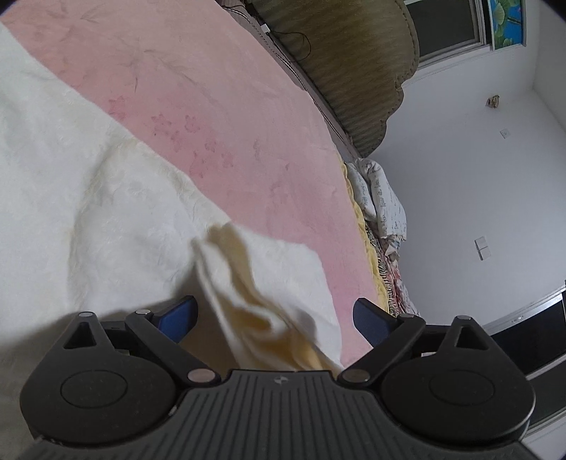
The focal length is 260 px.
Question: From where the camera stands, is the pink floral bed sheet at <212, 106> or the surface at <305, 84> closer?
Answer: pink floral bed sheet at <212, 106>

